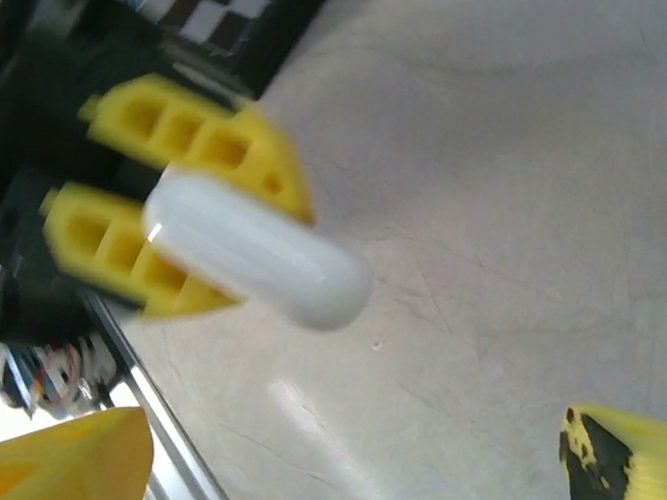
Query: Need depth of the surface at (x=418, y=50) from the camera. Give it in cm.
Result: Approximately 39.7 cm
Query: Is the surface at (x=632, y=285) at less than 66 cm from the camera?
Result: Yes
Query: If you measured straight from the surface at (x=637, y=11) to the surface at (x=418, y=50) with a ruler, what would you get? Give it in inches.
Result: Approximately 6.3 in
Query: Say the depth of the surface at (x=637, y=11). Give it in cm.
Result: Approximately 32.7 cm
